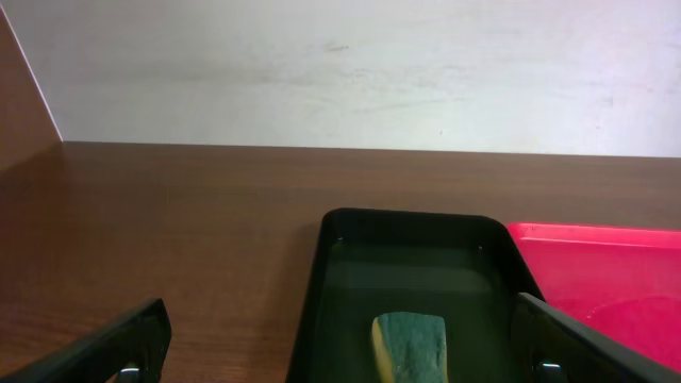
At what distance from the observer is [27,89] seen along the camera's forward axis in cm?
58.8

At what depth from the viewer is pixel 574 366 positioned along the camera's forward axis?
0.229 ft

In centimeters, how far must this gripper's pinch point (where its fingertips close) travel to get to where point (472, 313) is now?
25.1

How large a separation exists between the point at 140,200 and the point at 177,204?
2.20 inches

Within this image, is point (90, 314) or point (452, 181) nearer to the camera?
point (90, 314)

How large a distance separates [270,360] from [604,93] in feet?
2.078

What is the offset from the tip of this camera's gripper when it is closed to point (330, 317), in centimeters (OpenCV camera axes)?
(-0.9, 7.5, 20.4)

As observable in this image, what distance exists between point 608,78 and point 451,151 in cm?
26.3

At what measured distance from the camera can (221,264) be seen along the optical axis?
35.9cm

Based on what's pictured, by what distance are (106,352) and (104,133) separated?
714 mm

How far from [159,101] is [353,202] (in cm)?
40.8

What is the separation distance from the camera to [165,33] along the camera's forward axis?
55.3 centimetres

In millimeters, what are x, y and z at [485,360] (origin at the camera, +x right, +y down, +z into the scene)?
(111, 130, 265)

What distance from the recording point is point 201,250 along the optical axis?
1.237 ft

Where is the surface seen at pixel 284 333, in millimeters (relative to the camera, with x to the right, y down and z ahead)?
(-48, 118, 288)

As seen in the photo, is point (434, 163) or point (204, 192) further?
point (434, 163)

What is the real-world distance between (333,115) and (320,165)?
100 mm

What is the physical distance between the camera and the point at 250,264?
360 mm

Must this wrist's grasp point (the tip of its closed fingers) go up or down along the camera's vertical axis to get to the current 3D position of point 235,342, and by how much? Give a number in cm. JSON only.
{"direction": "down", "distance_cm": 8.8}

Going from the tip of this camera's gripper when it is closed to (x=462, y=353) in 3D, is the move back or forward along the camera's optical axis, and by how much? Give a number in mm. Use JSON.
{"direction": "forward", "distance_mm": 175}

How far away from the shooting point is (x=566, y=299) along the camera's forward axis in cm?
32.2

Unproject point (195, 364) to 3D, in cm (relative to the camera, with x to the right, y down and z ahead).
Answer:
(-11.2, 13.1, 26.2)

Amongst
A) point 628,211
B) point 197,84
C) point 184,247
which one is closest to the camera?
point 184,247

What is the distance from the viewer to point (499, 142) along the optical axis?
2.002 feet

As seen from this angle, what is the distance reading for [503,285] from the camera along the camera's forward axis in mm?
328

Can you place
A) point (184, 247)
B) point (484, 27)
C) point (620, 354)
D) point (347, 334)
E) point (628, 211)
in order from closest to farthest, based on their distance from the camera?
point (620, 354)
point (347, 334)
point (184, 247)
point (628, 211)
point (484, 27)

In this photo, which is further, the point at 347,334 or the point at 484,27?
the point at 484,27
